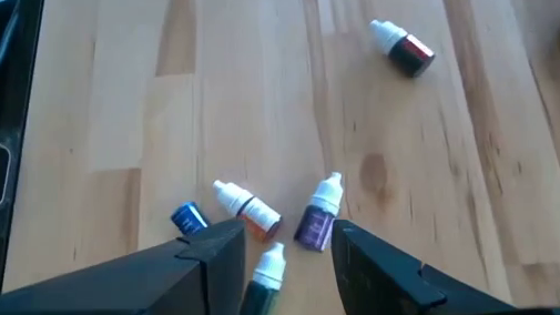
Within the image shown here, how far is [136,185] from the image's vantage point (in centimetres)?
24.1

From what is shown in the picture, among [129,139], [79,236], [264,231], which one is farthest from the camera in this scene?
[129,139]

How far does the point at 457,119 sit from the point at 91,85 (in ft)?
0.86

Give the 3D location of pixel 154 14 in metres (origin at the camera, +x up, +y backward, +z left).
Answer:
(0.113, -0.284, 0.100)

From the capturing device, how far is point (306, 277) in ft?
0.71

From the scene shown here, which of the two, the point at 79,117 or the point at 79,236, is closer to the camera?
the point at 79,236

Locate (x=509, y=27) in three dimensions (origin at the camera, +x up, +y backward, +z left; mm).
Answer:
(89, -259, -157)

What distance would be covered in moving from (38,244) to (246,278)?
0.479 ft

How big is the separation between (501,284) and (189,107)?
22.6 cm

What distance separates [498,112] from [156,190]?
23.0 cm

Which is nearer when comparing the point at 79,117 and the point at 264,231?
the point at 264,231

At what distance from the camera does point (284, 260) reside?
0.721 feet

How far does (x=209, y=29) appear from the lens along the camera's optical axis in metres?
0.28

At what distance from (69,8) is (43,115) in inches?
3.84

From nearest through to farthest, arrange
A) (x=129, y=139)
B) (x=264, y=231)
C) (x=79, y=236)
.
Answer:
(x=264, y=231), (x=79, y=236), (x=129, y=139)

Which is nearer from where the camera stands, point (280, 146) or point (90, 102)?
point (280, 146)

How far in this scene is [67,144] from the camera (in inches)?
10.00

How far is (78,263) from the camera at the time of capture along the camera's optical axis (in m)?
0.23

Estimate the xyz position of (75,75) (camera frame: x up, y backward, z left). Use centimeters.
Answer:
(6.3, -27.2, 15.8)

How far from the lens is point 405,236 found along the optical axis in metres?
0.22

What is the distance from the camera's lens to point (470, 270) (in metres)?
0.21

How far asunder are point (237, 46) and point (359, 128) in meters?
0.11

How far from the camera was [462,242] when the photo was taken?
8.55 inches
